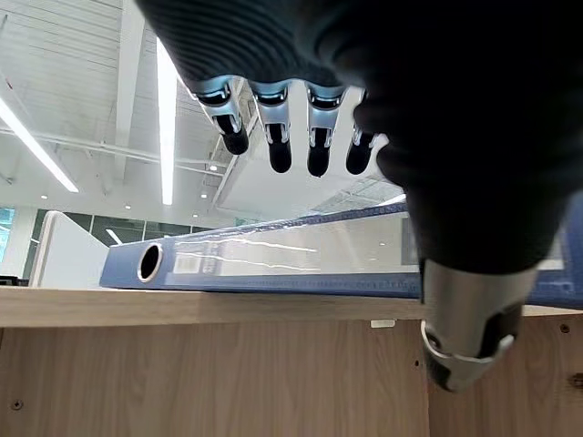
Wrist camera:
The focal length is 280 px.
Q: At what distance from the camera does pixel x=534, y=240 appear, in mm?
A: 60mm
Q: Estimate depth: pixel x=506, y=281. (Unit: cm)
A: 6.6cm
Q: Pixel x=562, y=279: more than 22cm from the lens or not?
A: no
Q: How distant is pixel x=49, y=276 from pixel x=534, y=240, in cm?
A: 72.6cm
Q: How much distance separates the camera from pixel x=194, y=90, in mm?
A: 100mm
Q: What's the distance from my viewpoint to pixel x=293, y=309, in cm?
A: 18.2cm
